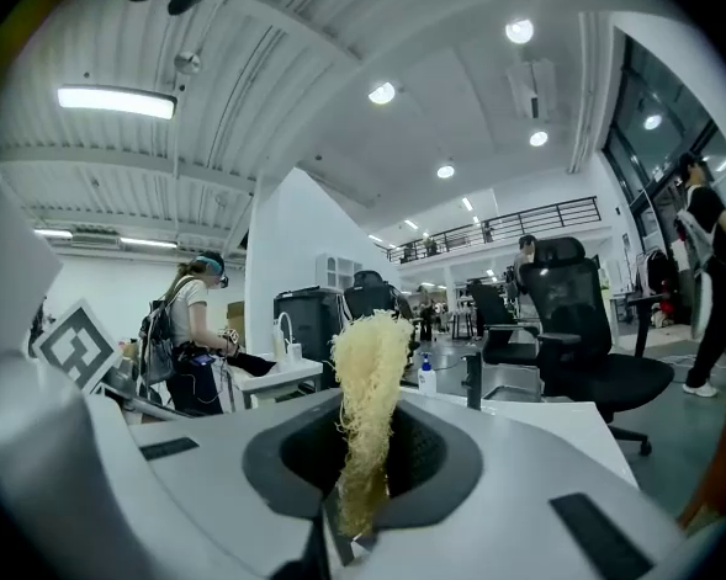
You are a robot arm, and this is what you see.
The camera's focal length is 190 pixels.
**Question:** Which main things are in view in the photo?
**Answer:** Pale fibrous material, office chairs, a pump bottle, people, ceiling lights

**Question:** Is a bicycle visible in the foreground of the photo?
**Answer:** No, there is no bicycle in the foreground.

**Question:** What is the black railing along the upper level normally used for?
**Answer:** It is normally used to keep people from falling over the edge.

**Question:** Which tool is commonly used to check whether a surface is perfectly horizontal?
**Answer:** A spirit level

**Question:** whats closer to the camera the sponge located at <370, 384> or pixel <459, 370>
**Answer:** sponge located at <370, 384>

